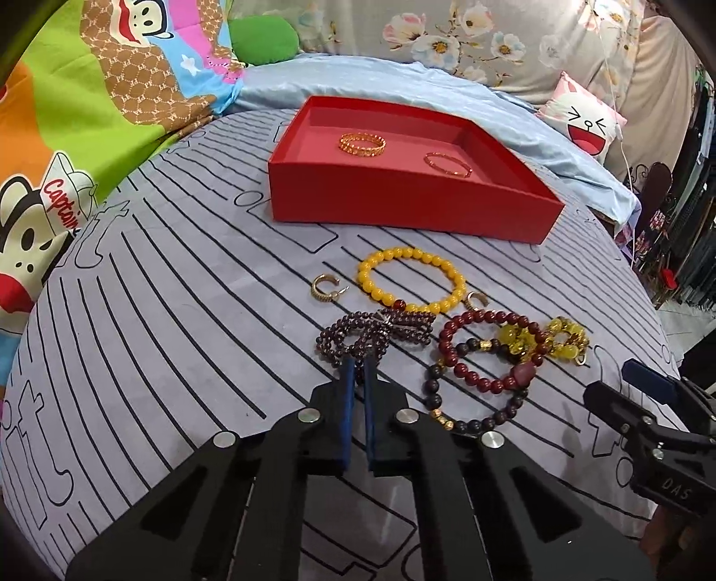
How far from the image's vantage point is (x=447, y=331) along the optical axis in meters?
0.14

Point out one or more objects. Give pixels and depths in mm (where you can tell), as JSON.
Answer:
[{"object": "grey line-patterned cover", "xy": [179, 340], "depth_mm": 128}, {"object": "purple bead strand", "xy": [372, 335]}, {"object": "small gold hoop", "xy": [323, 287]}]

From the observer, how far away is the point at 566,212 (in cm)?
28.7

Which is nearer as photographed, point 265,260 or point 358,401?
point 358,401

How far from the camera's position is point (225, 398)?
0.375 feet

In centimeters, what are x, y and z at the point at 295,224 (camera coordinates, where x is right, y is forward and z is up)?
(-4.7, 19.6, 4.9)

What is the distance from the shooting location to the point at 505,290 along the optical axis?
17.9 cm

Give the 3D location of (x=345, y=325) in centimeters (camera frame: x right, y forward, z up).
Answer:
(-0.7, 14.5, -1.8)

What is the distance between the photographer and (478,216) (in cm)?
19.3

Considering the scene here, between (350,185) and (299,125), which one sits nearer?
(350,185)

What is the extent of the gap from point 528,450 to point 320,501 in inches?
4.30

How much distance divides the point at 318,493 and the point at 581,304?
241 millimetres

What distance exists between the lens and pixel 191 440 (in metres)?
0.10

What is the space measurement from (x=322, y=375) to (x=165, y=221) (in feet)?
0.60

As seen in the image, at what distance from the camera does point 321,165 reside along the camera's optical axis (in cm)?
15.8

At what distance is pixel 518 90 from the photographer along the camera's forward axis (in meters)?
0.88

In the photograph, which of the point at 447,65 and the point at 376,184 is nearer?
the point at 376,184

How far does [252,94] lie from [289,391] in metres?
0.55
